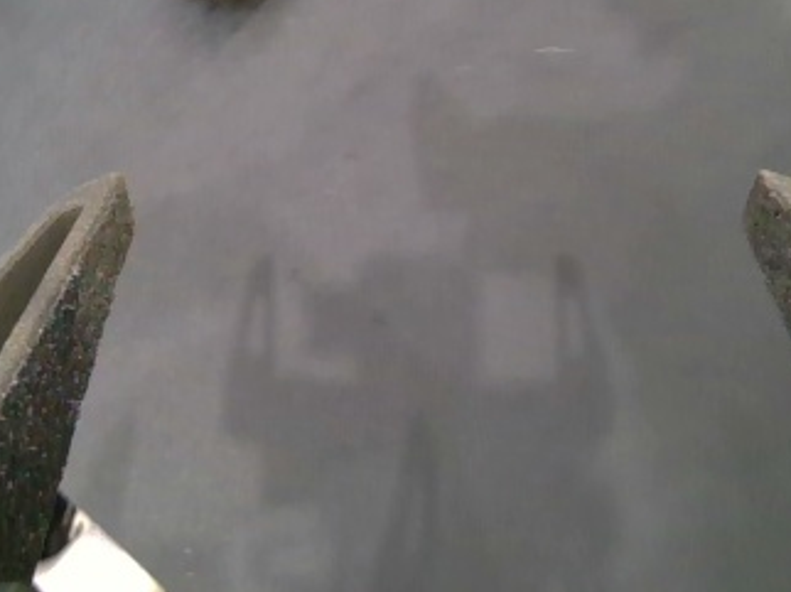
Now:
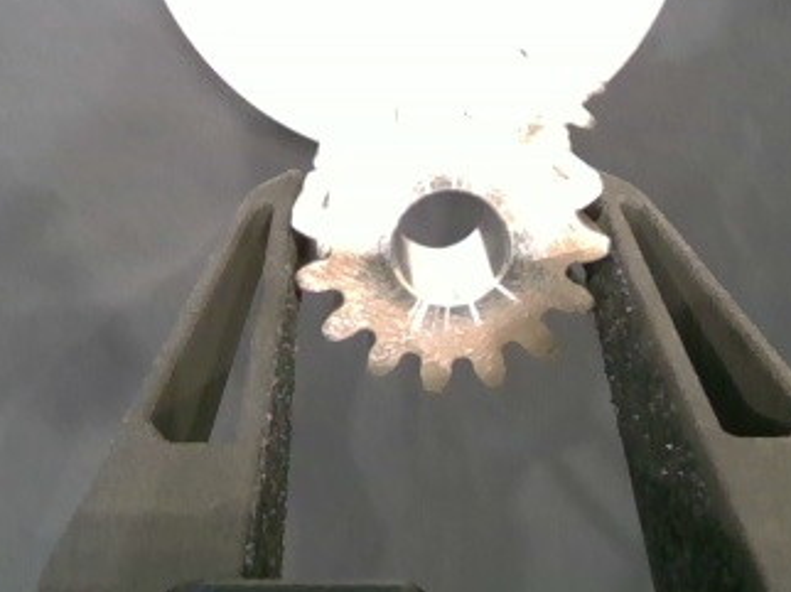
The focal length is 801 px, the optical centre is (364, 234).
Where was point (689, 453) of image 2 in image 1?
on the gripper
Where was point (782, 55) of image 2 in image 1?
out of view
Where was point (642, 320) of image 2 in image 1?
on the gripper
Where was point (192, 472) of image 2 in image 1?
on the gripper
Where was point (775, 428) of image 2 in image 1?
on the gripper
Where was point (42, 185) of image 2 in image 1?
out of view
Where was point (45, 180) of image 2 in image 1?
out of view
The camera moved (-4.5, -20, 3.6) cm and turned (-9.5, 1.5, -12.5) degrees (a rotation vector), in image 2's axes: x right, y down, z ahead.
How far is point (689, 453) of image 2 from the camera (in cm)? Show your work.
In image 1: it moves with the camera, so can't triangulate
Depth: about 7.9 cm
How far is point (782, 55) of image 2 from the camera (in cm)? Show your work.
In image 1: out of view, so can't triangulate
Depth: about 21.0 cm
